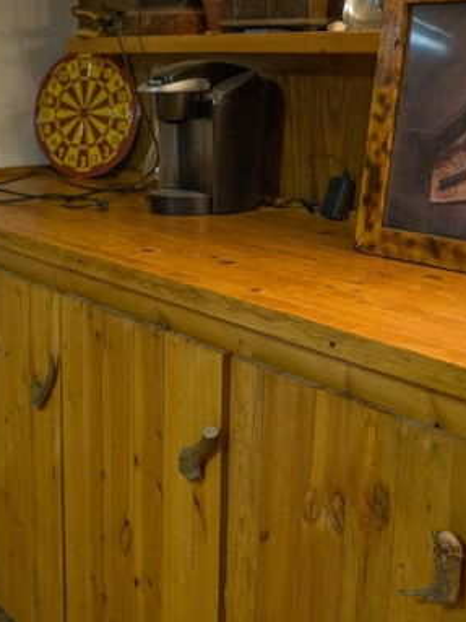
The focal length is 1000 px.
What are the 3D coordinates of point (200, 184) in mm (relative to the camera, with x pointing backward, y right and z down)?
(-2214, -72, -282)

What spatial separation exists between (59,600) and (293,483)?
0.85 meters

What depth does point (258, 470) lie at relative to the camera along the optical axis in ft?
4.87

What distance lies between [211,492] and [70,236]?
636 mm

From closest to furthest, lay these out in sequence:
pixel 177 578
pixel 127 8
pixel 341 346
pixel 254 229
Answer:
pixel 341 346, pixel 177 578, pixel 254 229, pixel 127 8

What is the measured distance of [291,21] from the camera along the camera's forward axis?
208 centimetres

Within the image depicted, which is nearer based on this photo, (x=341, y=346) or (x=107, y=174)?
(x=341, y=346)

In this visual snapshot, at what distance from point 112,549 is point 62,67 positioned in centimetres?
153

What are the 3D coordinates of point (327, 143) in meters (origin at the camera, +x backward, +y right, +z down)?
(-2.19, 0.21, -0.37)

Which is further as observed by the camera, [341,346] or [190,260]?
[190,260]

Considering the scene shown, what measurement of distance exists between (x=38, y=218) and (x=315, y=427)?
1027 millimetres

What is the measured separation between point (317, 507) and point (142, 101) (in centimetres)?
158

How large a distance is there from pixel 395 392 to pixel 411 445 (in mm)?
69

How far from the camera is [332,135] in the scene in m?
2.18

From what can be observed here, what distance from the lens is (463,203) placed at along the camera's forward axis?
163cm

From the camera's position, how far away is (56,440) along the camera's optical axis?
78.0 inches

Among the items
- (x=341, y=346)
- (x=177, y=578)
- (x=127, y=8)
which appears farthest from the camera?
(x=127, y=8)

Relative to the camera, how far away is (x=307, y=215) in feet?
7.19

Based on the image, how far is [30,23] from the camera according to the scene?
2879mm

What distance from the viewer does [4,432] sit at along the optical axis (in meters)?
2.17

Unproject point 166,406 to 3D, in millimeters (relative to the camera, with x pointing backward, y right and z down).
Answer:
(-1644, -109, 157)

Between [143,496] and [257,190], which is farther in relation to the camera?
[257,190]

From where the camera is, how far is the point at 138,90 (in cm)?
217
